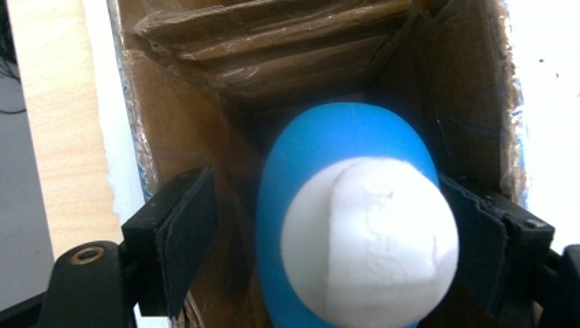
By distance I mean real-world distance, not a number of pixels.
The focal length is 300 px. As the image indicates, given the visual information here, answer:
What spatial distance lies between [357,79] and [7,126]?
129.3 centimetres

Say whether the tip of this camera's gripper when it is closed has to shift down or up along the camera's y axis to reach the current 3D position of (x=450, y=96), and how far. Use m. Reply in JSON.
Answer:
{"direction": "up", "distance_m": 0.031}

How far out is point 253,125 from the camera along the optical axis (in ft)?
0.718

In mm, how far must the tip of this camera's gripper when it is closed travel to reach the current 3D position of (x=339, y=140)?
46

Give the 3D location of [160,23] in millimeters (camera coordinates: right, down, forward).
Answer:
(-40, -44, 92)

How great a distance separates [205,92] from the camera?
0.451ft

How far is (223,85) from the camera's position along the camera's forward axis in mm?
152

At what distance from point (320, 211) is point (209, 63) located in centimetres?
10.1

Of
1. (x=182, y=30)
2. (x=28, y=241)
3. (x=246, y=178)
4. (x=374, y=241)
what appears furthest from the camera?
(x=28, y=241)

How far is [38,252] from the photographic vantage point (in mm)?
996

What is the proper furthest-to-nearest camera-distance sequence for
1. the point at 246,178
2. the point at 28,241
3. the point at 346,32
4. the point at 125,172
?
the point at 28,241, the point at 125,172, the point at 246,178, the point at 346,32

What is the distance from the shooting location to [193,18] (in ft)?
0.298

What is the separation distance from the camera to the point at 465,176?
0.084 m

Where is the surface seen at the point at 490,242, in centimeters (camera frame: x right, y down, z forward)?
(4.4, 1.7, 6.4)

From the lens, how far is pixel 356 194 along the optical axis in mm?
47

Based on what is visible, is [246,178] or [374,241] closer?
[374,241]

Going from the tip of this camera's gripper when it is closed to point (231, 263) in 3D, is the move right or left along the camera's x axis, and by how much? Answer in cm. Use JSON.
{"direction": "left", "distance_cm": 3.3}

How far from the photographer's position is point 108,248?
62 millimetres

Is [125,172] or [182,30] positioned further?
[125,172]

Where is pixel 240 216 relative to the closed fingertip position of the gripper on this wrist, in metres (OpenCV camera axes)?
(-0.035, 0.019, 0.038)

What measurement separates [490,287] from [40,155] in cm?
36.5

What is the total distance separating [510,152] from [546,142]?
0.703ft

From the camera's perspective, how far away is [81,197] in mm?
281

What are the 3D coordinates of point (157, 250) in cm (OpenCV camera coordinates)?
(-2.7, 1.8, 6.1)

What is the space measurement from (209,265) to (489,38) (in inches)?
4.08

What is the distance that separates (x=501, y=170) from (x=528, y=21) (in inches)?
9.30

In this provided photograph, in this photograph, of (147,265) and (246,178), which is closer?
(147,265)
